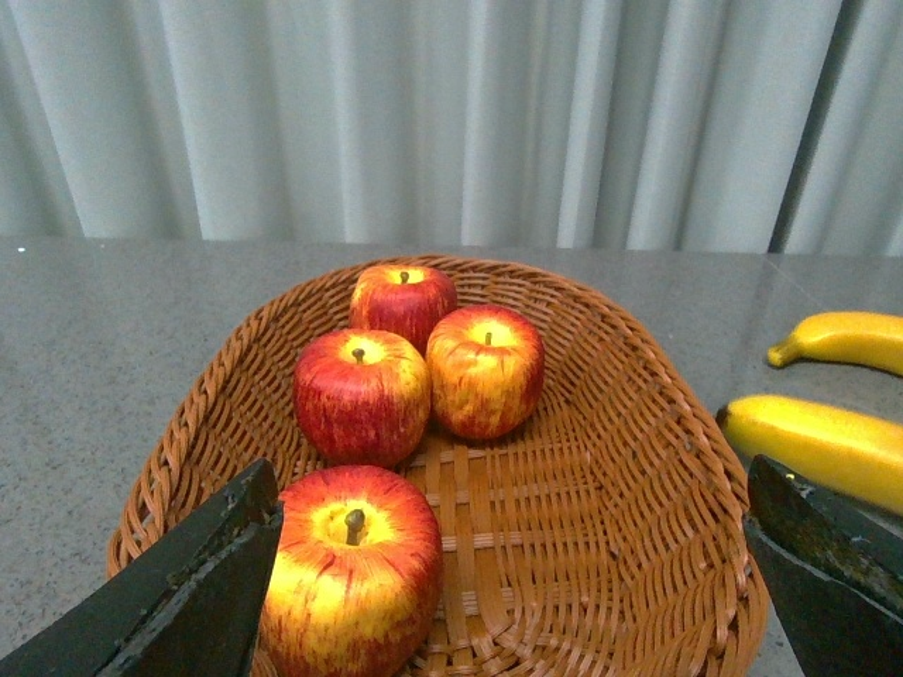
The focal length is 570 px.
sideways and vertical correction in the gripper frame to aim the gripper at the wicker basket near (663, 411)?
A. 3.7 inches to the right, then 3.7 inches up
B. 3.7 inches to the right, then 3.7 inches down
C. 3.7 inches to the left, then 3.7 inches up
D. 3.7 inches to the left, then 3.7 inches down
B
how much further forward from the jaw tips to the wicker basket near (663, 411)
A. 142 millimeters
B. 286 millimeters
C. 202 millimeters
A
